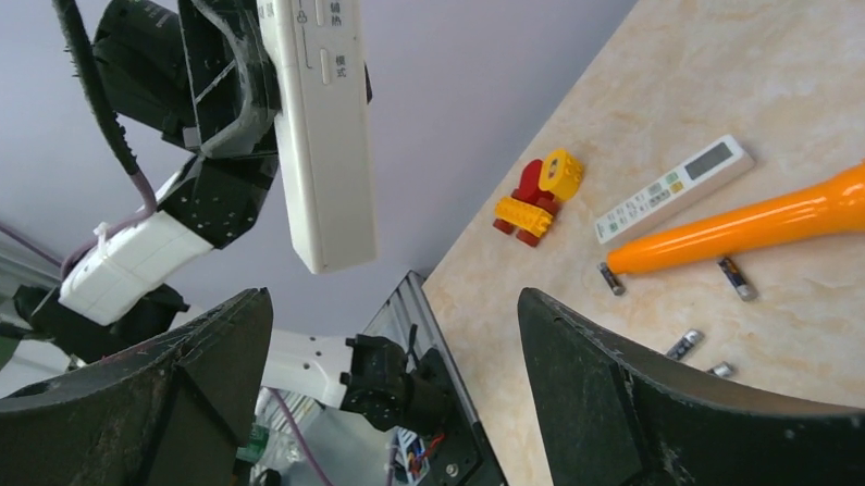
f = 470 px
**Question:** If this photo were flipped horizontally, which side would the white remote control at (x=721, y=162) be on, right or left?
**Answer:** left

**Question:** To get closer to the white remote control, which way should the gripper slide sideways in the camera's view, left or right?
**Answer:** right

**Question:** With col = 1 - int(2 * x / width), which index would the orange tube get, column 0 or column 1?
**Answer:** column 0

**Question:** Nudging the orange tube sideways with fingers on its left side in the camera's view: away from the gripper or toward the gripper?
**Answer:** away from the gripper

